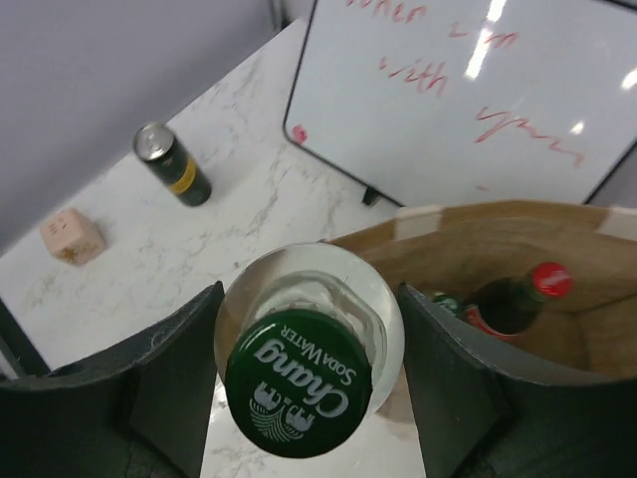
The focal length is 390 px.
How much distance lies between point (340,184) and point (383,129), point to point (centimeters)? 11.3 cm
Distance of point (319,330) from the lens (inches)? 3.8 in
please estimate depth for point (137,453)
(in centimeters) 7.3 cm
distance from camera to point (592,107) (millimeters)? 399 mm
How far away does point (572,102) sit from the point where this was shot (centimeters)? 40.7 cm
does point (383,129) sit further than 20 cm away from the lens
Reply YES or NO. YES
